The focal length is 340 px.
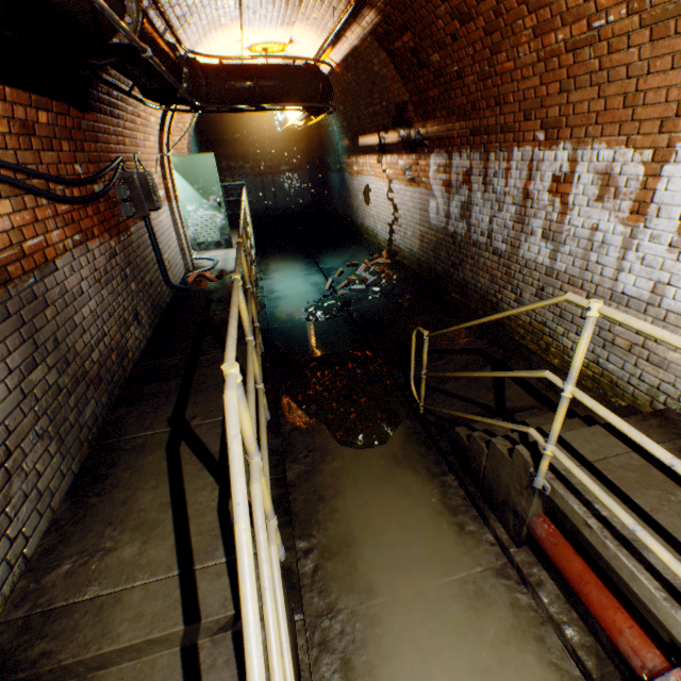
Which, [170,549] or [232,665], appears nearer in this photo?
[232,665]

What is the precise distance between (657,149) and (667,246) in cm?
70

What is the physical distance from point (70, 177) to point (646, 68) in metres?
4.60

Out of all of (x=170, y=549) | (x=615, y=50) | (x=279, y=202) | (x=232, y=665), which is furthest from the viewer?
(x=279, y=202)

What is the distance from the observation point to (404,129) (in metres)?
6.01

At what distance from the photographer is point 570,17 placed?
8.67ft

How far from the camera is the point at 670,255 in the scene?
254 cm

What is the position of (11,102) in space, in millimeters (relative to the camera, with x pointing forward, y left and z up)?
(2246, 2172, 1569)

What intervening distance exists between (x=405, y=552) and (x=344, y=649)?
0.81 meters

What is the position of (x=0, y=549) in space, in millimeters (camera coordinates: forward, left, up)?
(1812, 1810, -1113)

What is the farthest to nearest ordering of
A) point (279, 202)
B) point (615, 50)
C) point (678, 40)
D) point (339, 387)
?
point (279, 202) → point (339, 387) → point (615, 50) → point (678, 40)

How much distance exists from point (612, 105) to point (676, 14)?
1.98 ft

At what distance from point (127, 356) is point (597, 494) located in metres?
4.19

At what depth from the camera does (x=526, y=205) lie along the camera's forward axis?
3.81 metres

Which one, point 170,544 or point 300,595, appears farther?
point 300,595

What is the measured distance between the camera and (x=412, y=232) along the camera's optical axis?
6.82 metres

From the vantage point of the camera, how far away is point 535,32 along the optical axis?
2.96 metres

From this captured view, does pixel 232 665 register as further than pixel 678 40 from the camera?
No

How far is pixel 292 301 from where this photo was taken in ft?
25.9

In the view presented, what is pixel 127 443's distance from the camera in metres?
2.79

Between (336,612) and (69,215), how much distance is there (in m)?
3.89

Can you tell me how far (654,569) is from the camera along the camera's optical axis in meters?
1.75

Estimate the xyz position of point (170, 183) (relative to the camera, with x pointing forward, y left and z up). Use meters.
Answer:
(6.40, 3.19, 2.95)
